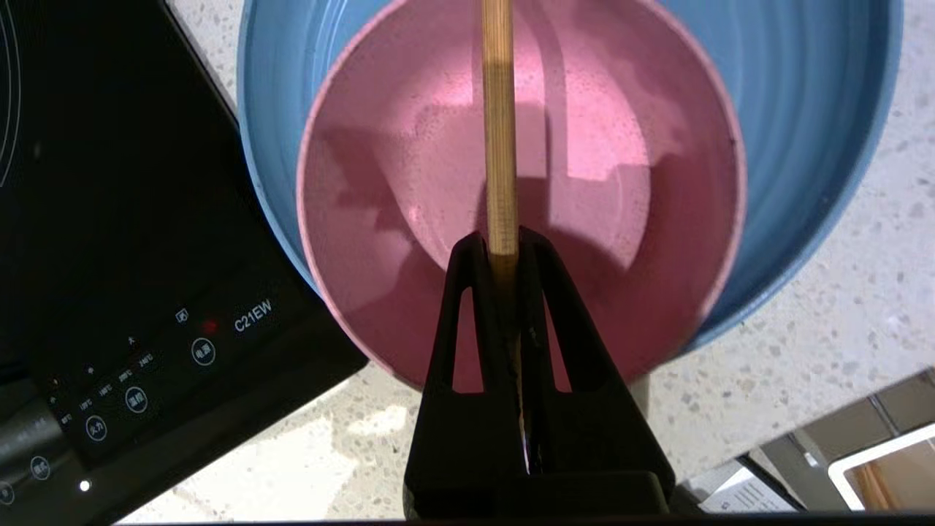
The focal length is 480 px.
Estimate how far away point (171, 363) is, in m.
0.21
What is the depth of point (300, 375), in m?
0.20
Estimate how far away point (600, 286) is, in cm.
16.1
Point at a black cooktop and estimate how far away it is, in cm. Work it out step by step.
Location: (131, 220)
Edge pixels: (183, 33), (183, 478)
Apparent size = 478 - 33 = 445 px
Physical size ≈ 20.0 cm
Depth = focal length * physical size / apparent size = 480 * 20.0 / 445 = 21.6 cm
